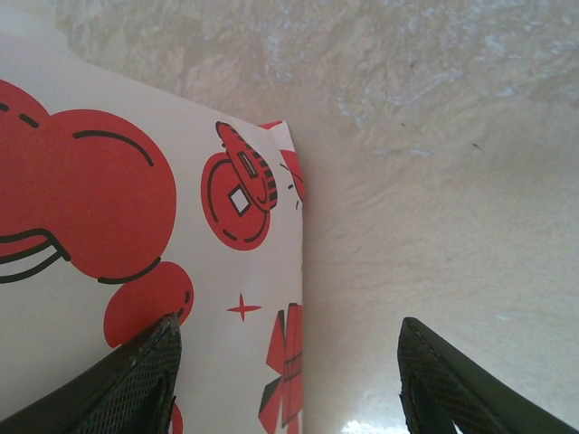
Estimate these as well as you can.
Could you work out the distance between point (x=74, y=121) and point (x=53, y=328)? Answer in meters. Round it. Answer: 0.05 metres.
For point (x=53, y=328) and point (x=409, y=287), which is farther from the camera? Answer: Point (x=409, y=287).
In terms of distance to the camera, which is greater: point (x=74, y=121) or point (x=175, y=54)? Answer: Point (x=175, y=54).
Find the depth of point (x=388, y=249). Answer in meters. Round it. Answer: 0.16 metres.
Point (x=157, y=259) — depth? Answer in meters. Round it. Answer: 0.10 metres.
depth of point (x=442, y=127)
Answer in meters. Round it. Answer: 0.15 metres.
